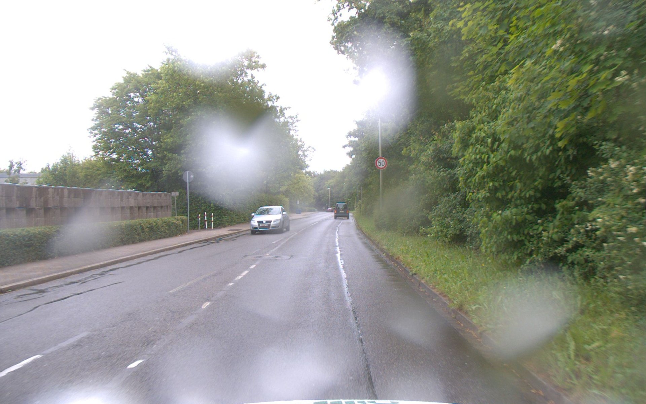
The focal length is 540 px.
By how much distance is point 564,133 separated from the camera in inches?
243

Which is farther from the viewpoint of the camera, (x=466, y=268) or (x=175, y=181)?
(x=175, y=181)

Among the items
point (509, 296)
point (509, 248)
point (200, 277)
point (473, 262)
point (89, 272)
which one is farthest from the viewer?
point (89, 272)

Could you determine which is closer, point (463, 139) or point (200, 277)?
point (463, 139)

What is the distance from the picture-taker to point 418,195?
1825 cm

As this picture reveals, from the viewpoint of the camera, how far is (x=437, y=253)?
484 inches

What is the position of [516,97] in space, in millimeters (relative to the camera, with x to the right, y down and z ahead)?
(2868, -1469, 8290)

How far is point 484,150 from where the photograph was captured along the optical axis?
8.81 m

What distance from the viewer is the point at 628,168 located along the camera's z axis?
5.39 meters

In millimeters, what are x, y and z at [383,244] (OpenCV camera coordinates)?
(1886, 1494, 18648)

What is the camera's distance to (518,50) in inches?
281

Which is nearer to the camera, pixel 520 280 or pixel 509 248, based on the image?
pixel 520 280

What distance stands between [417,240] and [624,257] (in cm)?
1099

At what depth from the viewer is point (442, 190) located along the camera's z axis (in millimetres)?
14653

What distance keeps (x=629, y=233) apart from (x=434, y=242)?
9903 millimetres

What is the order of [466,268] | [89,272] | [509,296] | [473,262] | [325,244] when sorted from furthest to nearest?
1. [325,244]
2. [89,272]
3. [473,262]
4. [466,268]
5. [509,296]

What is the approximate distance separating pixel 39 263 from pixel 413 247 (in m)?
10.2

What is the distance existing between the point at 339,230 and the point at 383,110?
1010 centimetres

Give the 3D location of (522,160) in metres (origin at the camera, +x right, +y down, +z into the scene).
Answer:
(2.88, -0.55, 8.06)

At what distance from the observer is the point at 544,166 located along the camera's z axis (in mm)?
8131

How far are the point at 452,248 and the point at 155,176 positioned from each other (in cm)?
3136

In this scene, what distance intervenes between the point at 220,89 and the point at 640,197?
32059mm

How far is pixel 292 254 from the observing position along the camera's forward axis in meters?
16.3
